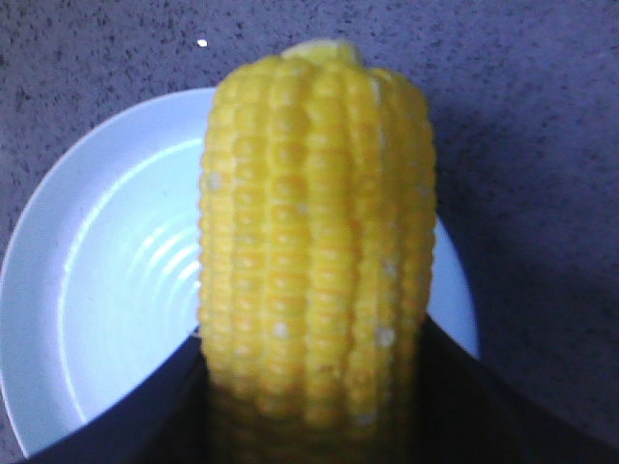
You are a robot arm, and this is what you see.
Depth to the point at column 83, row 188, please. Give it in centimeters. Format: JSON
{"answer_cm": 20.1}

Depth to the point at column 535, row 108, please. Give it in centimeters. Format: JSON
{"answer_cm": 19.0}

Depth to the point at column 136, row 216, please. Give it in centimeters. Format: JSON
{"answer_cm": 20.6}

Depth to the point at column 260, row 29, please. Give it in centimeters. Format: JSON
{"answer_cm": 20.6}

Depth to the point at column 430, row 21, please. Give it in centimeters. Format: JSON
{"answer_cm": 19.7}

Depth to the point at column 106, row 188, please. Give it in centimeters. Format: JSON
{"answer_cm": 20.4}

